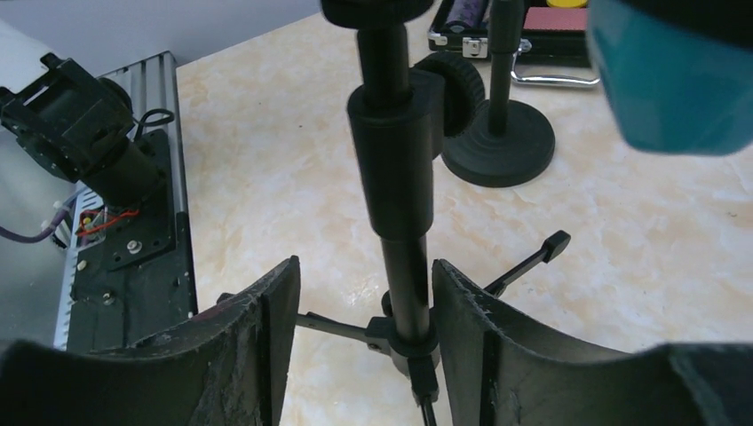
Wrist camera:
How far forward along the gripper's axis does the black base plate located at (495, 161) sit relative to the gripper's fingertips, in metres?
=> 0.187 m
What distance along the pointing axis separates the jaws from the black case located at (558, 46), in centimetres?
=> 32.5 cm
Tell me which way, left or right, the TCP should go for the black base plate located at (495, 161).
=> right
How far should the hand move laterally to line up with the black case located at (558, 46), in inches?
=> right: 7.9 in
